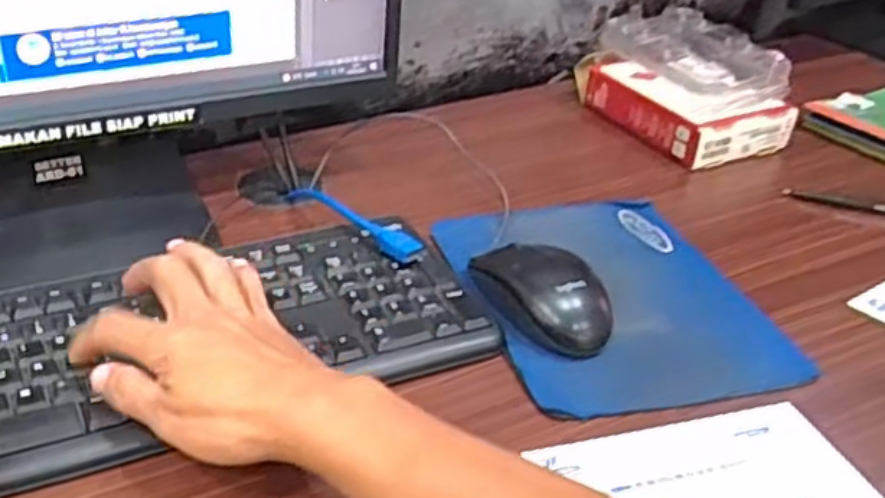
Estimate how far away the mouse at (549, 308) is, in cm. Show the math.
Edge pixels: (478, 254), (598, 354)
True span ≈ 9.6 cm
Span in the image = √((598 - 478)² + (354 - 254)²) = 156 px
Focal length ≈ 880 px
Depth = focal length × true span / span in the image = 880 × 9.6 / 156 = 54.2 cm
